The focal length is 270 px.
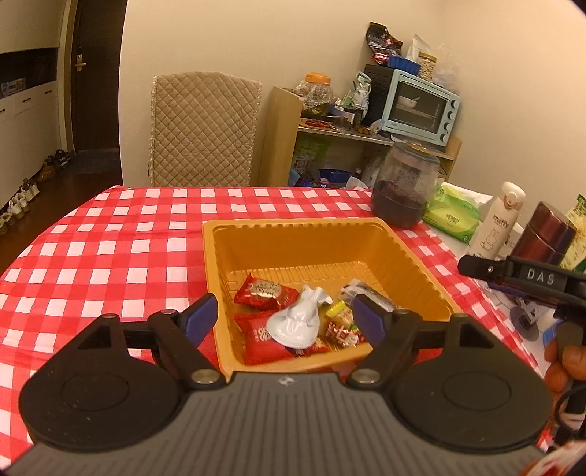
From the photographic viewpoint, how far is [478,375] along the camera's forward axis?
0.050 meters

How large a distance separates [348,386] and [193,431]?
3.7 centimetres

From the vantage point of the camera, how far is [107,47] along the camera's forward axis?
6.016 ft

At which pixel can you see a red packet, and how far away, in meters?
[265, 293], 0.306 meters

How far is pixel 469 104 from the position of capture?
1047mm

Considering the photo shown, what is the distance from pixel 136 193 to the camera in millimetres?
478

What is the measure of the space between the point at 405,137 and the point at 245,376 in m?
1.322

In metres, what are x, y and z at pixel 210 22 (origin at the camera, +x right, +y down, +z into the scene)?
(-0.334, -0.930, 0.919)

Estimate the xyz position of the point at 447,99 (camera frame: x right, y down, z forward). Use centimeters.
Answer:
(80.1, -65.2, 106.4)

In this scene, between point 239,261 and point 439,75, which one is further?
point 439,75

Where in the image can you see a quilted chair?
(203, 128)

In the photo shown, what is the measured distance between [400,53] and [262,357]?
1.553 m

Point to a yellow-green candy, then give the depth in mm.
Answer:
[338,311], 322 mm

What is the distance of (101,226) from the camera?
0.380 m

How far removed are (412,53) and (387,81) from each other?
330mm

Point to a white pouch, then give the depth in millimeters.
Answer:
(296, 322), 267 millimeters

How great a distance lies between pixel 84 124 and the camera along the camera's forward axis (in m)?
2.201

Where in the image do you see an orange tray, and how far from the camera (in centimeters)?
(304, 234), 37.9 centimeters

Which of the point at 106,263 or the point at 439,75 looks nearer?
the point at 106,263

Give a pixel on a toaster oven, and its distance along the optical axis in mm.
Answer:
(419, 106), 1110 mm

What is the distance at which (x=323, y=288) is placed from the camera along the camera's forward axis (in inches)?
14.37

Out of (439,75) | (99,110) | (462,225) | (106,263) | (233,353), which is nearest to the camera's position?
(233,353)

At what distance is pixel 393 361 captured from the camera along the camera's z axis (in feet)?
0.213
